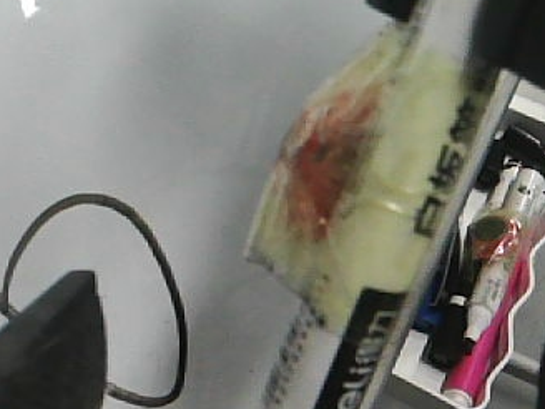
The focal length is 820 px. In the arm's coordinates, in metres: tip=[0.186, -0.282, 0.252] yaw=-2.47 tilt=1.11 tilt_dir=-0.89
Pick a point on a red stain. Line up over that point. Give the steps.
Red stain: pixel (326, 170)
Going straight down, the gripper lands at: (327, 332)
Offset right in the image ≈ -0.001 m
Offset up in the image ≈ 0.013 m
Image right, in the arm's axes = (cos(yaw), sin(yaw)) = (cos(-2.47), sin(-2.47)) = (-0.783, -0.622)
Image up, in the arm's axes = (-sin(yaw), cos(yaw)) = (0.622, -0.783)
Move = offset right × image right + offset up × image up = -0.001 × (-0.783, -0.622) + 0.013 × (0.622, -0.783) = (0.009, -0.010) m
Target = tip + move = (0.186, -0.282) + (0.009, -0.010) = (0.195, -0.292) m
Length of the move = √(0.009² + (-0.010)²) = 0.013 m
Already lined up (within 0.02 m)? 0.013 < 0.02, so yes
